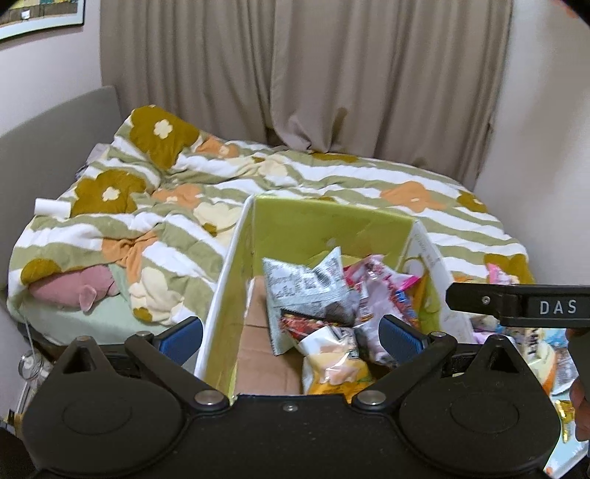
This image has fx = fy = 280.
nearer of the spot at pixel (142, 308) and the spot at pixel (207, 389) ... spot at pixel (207, 389)
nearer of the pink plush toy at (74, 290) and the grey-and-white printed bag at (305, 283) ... grey-and-white printed bag
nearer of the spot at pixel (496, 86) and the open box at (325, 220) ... open box at (325, 220)
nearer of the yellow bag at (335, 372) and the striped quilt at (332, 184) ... yellow bag
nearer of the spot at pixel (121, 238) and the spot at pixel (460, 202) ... spot at pixel (121, 238)
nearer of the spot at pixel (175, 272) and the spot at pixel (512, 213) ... spot at pixel (175, 272)
